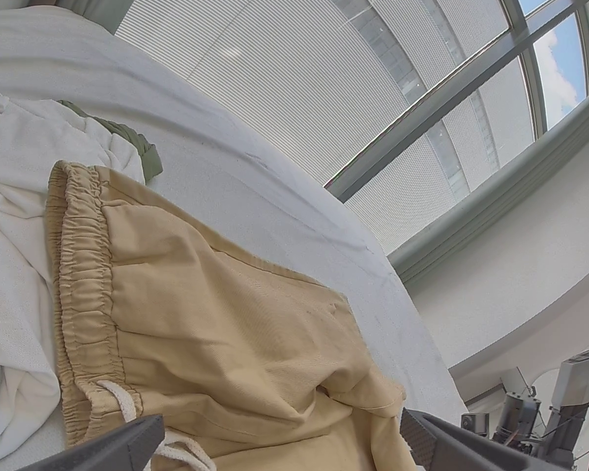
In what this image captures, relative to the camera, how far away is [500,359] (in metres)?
1.690

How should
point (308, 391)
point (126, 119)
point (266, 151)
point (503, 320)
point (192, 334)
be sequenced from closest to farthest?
point (192, 334) < point (308, 391) < point (126, 119) < point (266, 151) < point (503, 320)

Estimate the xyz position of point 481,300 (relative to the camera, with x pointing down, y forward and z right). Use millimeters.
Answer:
(418, 1625, 1407)

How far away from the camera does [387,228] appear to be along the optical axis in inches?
69.64

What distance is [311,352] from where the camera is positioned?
222mm

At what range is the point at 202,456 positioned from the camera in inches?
4.46

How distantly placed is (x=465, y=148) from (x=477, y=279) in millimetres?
950

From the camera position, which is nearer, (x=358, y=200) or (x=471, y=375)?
(x=358, y=200)

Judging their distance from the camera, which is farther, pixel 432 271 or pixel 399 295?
pixel 432 271

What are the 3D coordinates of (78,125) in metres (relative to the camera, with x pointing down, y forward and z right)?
(-0.129, 0.214, -0.223)

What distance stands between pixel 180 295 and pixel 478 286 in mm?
2147

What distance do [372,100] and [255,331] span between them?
4.643ft

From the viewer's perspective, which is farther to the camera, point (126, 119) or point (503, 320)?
point (503, 320)

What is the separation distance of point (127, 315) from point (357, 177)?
1.452 meters

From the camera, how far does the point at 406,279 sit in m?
1.926

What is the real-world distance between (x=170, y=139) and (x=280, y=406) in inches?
17.50

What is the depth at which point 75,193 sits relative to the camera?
122 mm

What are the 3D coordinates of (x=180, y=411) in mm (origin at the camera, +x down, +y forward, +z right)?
(100, 116, -67)

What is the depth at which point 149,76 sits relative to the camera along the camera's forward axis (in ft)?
1.955

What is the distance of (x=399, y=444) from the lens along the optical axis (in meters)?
0.229

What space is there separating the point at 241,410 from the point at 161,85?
75.9 cm

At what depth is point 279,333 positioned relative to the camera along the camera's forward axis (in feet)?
0.667

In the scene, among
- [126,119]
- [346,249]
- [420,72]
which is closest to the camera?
[126,119]
